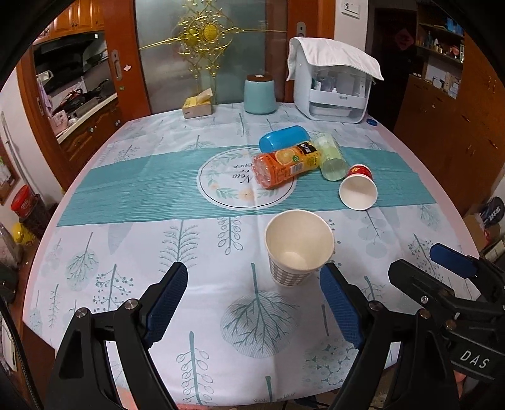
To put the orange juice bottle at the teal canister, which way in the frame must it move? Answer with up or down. up
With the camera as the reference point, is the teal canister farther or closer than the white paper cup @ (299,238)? farther
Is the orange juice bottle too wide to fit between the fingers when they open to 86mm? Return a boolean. false
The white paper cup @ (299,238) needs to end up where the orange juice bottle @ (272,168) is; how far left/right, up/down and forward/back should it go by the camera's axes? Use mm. 23mm to the left / 106mm up / 83mm forward
